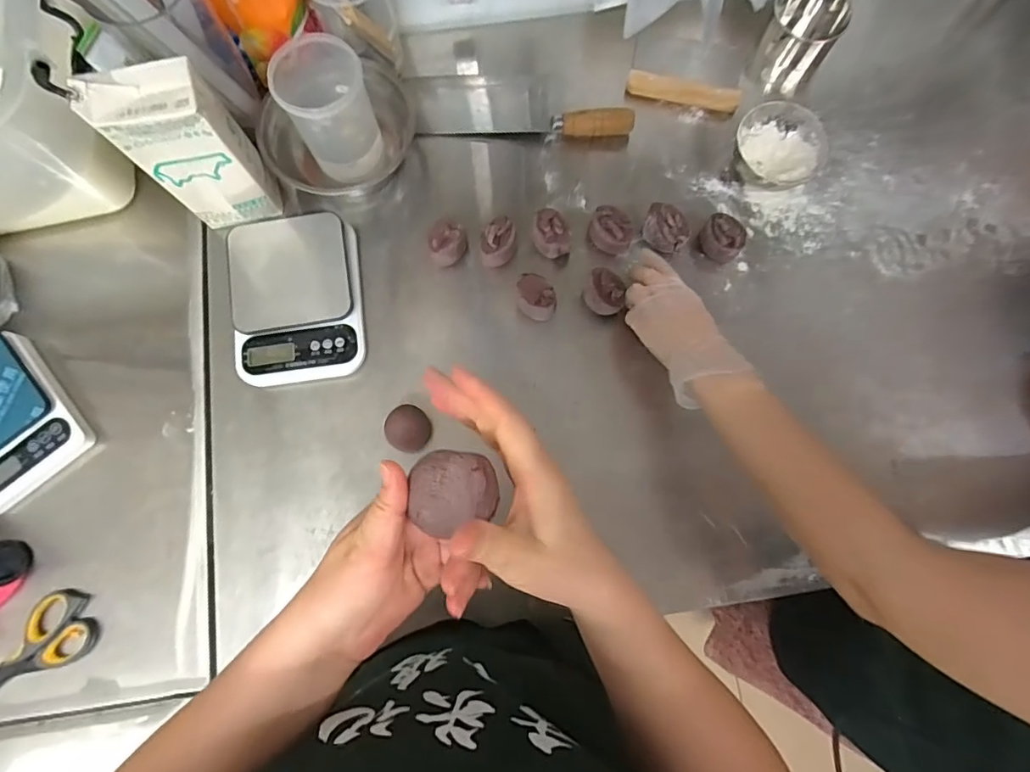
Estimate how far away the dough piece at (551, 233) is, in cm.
62.9
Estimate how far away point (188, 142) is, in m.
0.520
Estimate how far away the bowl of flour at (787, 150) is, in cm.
63.7
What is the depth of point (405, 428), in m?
0.564
